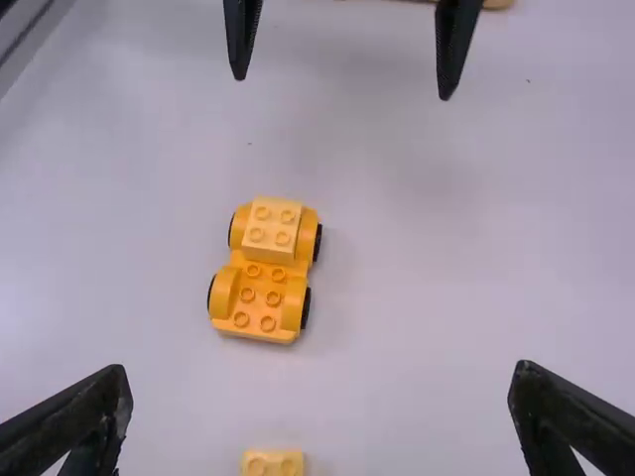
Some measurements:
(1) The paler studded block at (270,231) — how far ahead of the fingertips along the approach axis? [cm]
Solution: About 15.4 centimetres.
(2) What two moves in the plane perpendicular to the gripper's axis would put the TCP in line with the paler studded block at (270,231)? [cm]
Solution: 3.2 centimetres left and 2.8 centimetres down.
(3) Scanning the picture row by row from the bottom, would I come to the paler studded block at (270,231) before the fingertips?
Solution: No.
